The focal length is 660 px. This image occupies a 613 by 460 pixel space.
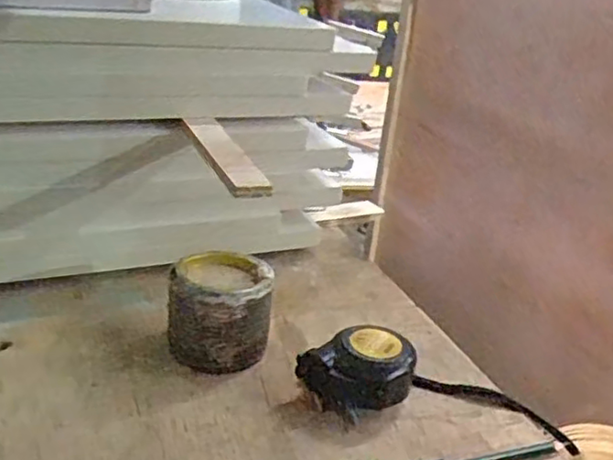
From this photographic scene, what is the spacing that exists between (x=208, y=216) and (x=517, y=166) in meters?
0.867

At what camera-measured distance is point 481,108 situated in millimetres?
1319

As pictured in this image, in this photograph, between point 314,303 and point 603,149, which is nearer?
point 314,303

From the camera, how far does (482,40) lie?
4.229 ft

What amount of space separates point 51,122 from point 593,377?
94.3cm

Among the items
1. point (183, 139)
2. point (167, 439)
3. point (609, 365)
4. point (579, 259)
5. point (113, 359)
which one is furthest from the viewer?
point (579, 259)

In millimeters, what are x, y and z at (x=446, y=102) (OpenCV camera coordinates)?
(288, -263, 1377)

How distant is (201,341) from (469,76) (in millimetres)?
1047

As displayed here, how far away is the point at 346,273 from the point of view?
61.1 cm

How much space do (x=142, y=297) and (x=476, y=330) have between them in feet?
3.022

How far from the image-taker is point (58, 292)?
519mm

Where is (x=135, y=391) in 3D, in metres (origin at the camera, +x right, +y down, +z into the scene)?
(-0.112, 0.106, 0.427)

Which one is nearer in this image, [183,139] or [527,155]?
[183,139]

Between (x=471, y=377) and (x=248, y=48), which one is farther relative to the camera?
(x=248, y=48)

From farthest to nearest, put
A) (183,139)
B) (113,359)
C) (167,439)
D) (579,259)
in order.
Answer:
1. (579,259)
2. (183,139)
3. (113,359)
4. (167,439)

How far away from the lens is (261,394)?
0.438 metres

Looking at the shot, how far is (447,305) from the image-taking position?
134.6cm

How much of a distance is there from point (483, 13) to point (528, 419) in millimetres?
997

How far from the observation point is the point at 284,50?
555 mm

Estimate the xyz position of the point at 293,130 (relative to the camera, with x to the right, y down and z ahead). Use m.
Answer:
(-0.012, -0.087, 0.582)

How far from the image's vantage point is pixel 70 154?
491 millimetres

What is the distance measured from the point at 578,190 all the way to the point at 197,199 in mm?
834

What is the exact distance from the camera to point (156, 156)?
1.711 feet
